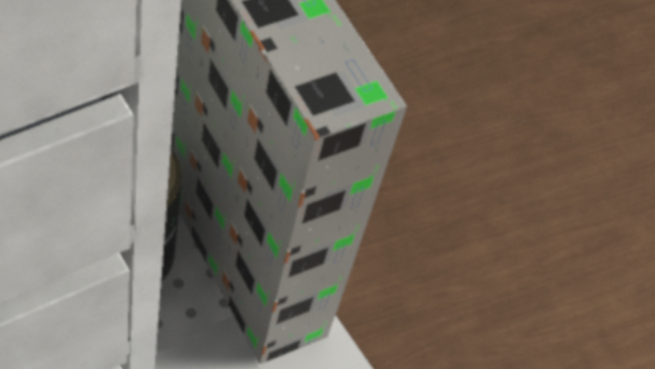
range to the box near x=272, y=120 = 0.67 meters
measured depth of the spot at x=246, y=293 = 0.82 meters
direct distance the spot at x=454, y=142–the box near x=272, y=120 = 1.45 meters
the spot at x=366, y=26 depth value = 2.21 meters
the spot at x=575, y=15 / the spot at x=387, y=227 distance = 0.61 meters
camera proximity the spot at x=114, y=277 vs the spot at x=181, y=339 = The spot at x=114, y=277
